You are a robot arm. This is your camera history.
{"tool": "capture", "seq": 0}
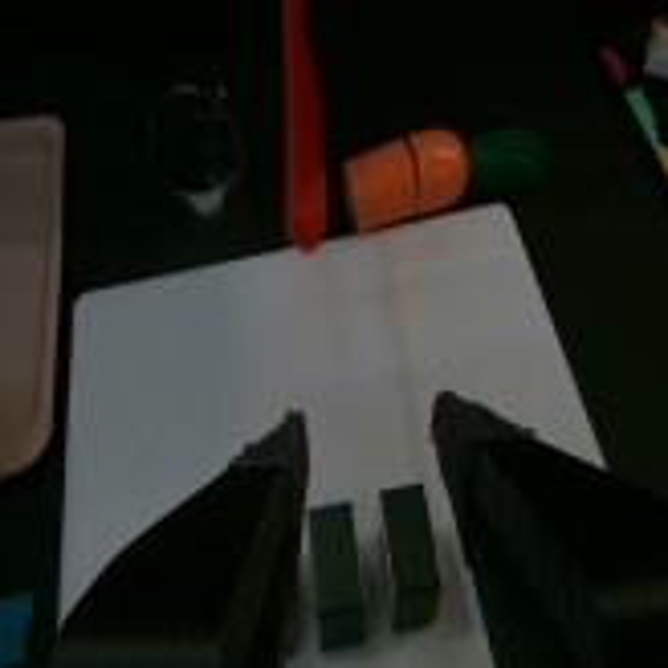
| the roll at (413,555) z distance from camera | 25.3 cm |
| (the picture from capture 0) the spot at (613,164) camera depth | 42.5 cm |
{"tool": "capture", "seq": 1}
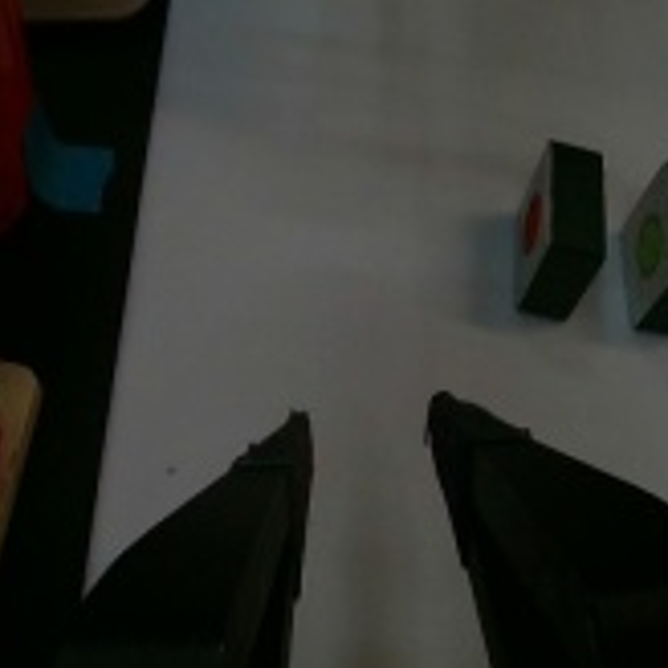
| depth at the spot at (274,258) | 24.5 cm |
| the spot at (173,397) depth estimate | 22.2 cm |
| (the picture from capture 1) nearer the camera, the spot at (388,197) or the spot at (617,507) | the spot at (617,507) |
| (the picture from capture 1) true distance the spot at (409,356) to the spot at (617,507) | 14.8 cm |
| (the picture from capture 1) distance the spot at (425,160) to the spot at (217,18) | 10.9 cm |
